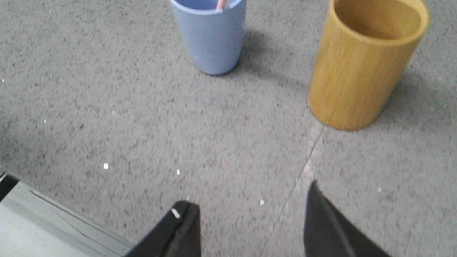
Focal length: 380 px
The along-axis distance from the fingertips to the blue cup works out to 27.7 centimetres.
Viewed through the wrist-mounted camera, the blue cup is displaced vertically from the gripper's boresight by 2.4 centimetres up.
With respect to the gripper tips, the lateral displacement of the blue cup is 3.5 centimetres left.
